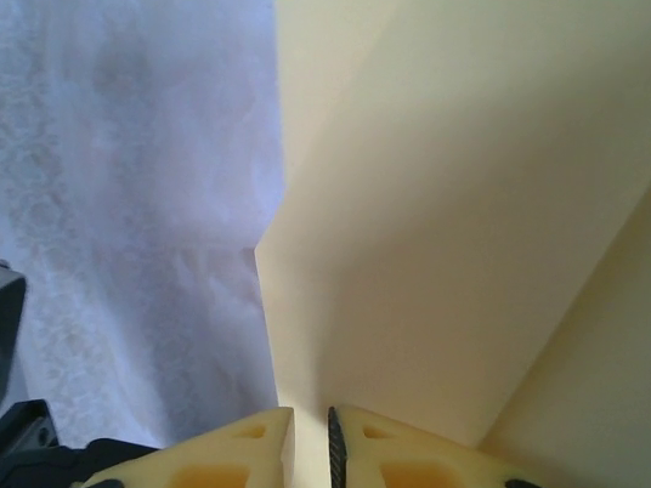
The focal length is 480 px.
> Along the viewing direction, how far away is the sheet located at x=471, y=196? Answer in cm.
7.0 centimeters
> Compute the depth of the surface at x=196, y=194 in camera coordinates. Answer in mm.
135 millimeters
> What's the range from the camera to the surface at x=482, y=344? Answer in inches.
2.9 inches
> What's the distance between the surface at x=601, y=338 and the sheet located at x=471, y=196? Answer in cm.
2.5 centimeters
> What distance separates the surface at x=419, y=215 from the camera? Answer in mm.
77 millimeters
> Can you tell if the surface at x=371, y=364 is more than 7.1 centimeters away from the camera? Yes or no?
yes
